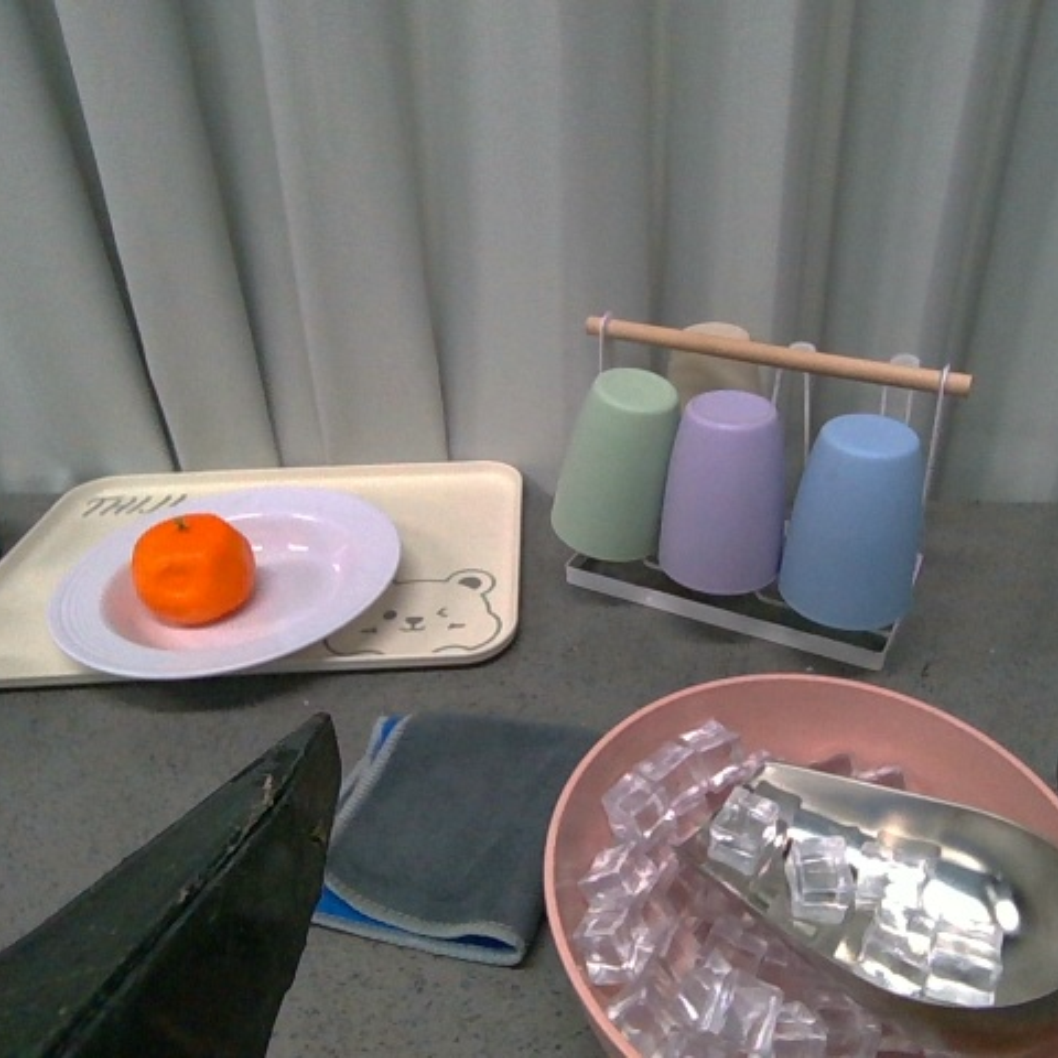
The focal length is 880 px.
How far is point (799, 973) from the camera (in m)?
0.32
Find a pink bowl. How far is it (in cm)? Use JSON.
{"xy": [801, 717], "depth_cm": 39.7}
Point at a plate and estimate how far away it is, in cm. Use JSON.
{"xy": [327, 549], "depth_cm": 65.5}
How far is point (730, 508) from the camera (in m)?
0.51
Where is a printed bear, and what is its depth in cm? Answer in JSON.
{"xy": [444, 616], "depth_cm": 60.7}
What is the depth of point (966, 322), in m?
0.73
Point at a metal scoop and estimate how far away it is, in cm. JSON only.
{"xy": [913, 816], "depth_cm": 33.9}
